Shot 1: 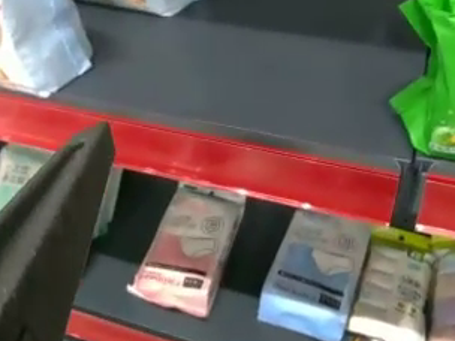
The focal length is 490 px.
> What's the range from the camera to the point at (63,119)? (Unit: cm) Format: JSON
{"value_cm": 38.3}
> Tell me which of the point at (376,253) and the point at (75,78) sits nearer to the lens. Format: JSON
{"value": "point at (75,78)"}
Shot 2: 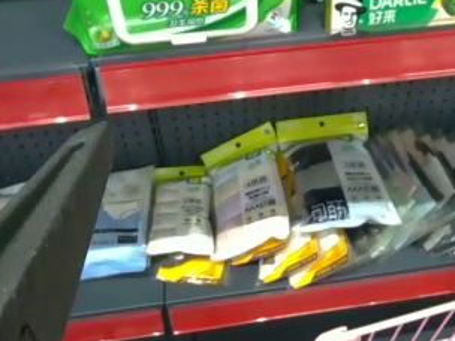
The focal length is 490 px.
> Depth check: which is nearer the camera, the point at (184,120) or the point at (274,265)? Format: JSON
{"value": "point at (274,265)"}
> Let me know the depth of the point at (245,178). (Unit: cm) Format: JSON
{"value_cm": 80.2}
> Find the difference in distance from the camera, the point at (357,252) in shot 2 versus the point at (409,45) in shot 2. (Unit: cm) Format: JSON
{"value_cm": 29.7}
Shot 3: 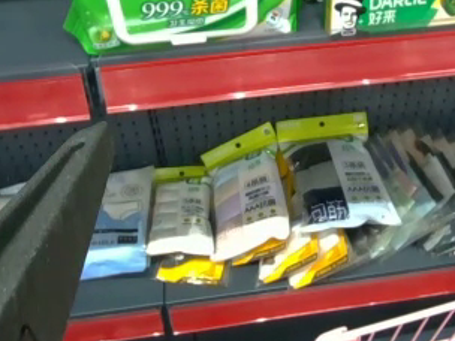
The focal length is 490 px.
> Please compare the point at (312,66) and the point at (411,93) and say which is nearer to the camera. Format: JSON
{"value": "point at (312,66)"}
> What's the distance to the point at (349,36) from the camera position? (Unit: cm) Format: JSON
{"value_cm": 42.4}
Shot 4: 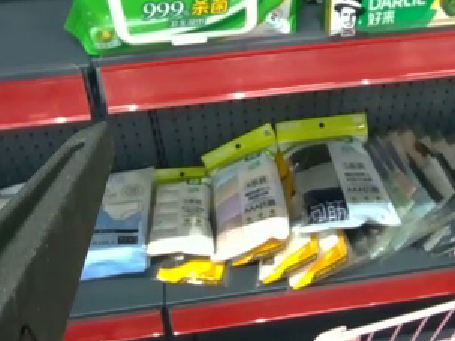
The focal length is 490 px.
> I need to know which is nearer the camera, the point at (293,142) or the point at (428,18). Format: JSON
{"value": "point at (428,18)"}
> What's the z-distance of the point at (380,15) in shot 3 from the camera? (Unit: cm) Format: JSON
{"value_cm": 41.5}
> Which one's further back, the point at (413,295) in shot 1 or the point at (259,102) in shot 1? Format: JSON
{"value": "point at (413,295) in shot 1"}
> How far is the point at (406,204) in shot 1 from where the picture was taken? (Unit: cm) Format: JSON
{"value_cm": 31.3}
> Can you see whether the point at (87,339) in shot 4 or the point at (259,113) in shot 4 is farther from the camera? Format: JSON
{"value": "point at (259,113) in shot 4"}
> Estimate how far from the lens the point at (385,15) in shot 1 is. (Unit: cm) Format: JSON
{"value_cm": 44.9}
